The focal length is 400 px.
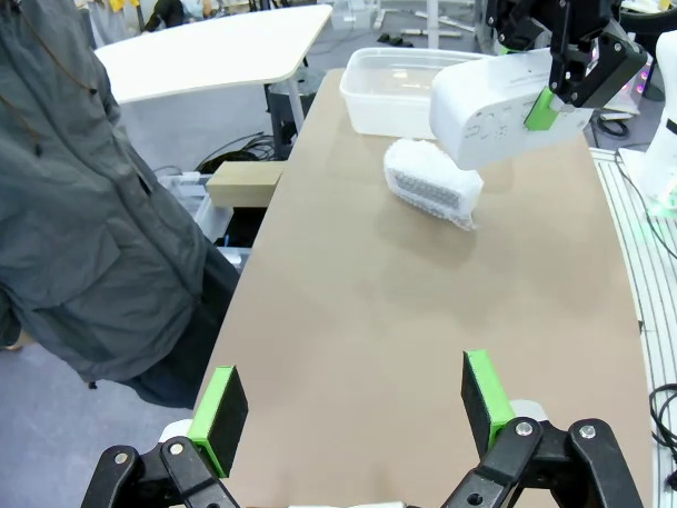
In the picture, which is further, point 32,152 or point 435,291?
point 435,291

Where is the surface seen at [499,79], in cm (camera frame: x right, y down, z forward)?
(11.0, -12.0, 24.5)

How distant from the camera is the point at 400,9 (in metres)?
3.419

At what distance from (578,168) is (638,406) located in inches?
17.86

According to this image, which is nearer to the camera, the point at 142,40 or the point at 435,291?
the point at 435,291

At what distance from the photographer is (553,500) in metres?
0.355

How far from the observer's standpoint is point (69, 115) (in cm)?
41.5

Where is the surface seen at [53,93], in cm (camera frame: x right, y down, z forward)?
(-35.4, -19.8, 38.5)

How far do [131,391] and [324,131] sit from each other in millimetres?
1323

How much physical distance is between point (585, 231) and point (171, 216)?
0.677 metres

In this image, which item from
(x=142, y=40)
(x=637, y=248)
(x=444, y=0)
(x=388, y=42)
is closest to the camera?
(x=637, y=248)

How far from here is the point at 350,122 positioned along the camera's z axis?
0.797 metres

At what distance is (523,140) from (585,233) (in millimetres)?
396

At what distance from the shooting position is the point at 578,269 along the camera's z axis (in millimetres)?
536

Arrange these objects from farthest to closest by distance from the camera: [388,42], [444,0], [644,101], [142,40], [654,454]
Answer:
[444,0], [388,42], [644,101], [142,40], [654,454]

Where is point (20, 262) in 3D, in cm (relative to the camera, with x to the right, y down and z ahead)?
(-38.6, 1.0, 38.3)

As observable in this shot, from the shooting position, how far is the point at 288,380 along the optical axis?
49.0cm

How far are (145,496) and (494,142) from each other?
28.9 centimetres

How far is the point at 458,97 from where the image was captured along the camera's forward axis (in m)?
0.248

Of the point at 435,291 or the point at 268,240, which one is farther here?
the point at 268,240

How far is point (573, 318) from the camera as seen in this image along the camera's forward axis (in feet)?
1.610

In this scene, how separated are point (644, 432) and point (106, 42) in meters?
4.138

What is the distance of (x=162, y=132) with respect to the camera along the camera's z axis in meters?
2.571
